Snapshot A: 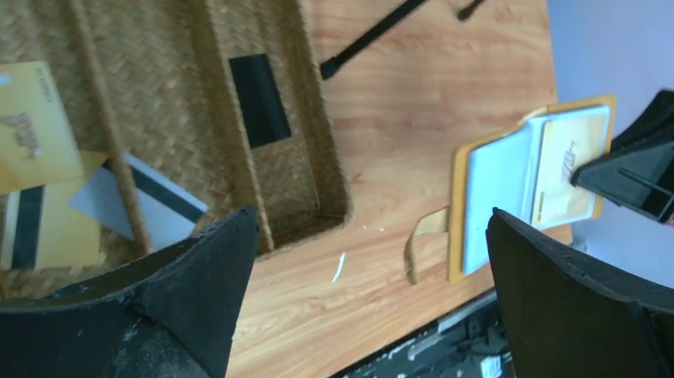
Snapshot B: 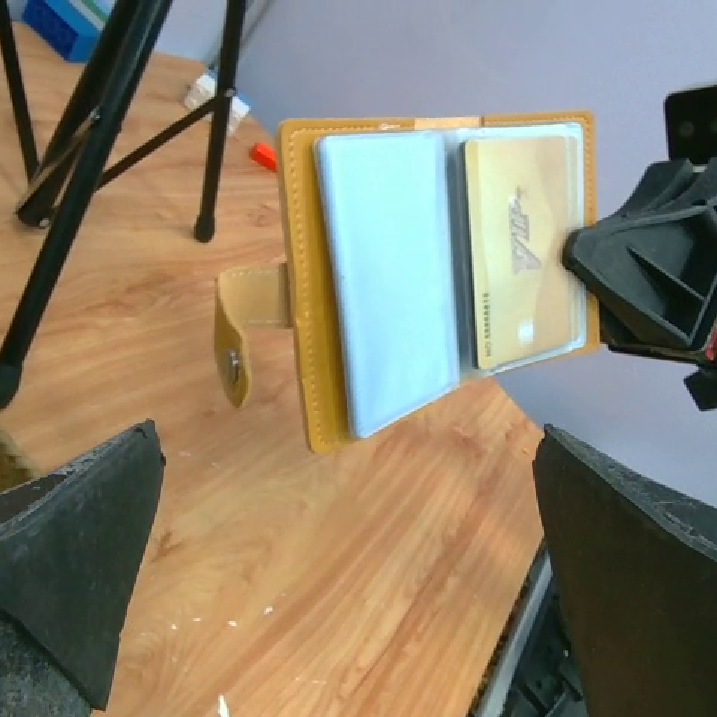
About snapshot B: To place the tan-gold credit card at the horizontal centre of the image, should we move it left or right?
left
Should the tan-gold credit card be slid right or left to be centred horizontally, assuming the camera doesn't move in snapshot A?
right
